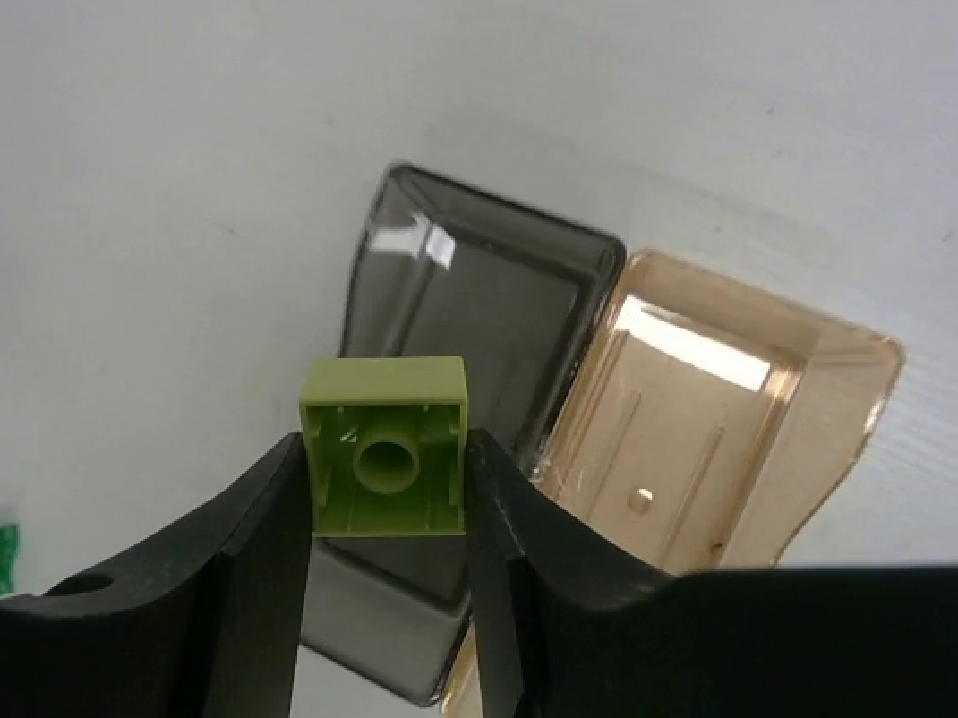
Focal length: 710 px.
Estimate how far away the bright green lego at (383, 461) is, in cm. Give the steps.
Actual span ≈ 3.5 cm
Edges: (383, 359), (383, 534)
Apparent span = 534 − 359 = 175 px
Distance = focal length × actual span ÷ apparent span = 710 × 3.5 ÷ 175 = 14.2 cm
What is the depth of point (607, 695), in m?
0.049
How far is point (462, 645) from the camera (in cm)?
28.2
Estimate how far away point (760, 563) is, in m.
0.257
